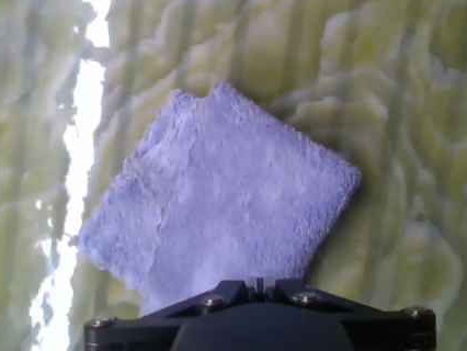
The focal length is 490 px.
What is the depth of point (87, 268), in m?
0.389
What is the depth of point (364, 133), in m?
0.361
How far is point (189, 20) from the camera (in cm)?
37.0
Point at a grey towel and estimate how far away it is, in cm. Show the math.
Position in the image: (228, 195)
Edges: (128, 159), (301, 275)
Span in pixels = sqrt((301 - 128)^2 + (275 - 159)^2) = 208 px
Real span: about 15.3 cm
Distance from the camera = focal length * real span / span in pixels = 490 * 15.3 / 208 = 36.0 cm
